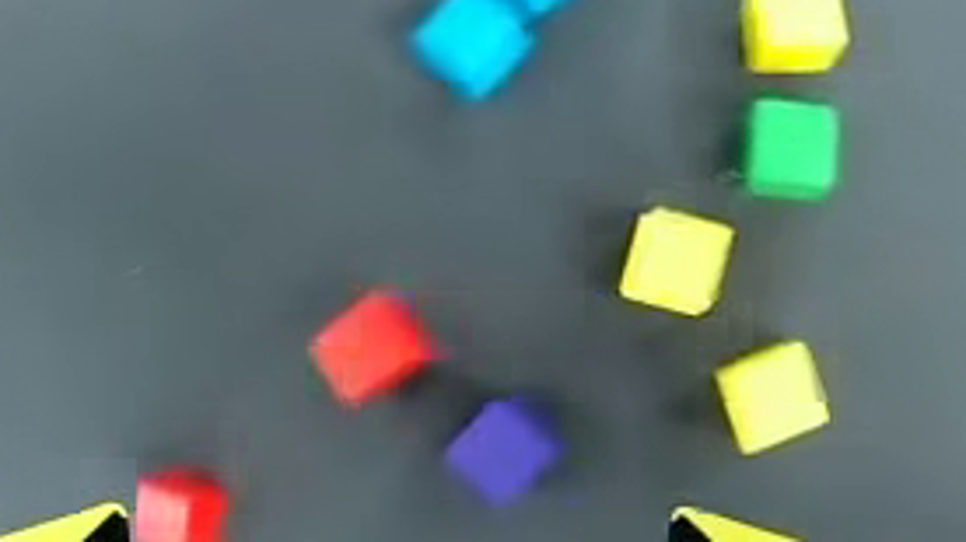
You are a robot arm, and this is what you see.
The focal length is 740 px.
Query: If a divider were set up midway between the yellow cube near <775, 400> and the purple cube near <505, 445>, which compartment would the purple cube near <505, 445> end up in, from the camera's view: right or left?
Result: left
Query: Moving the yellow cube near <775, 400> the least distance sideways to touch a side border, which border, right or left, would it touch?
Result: right
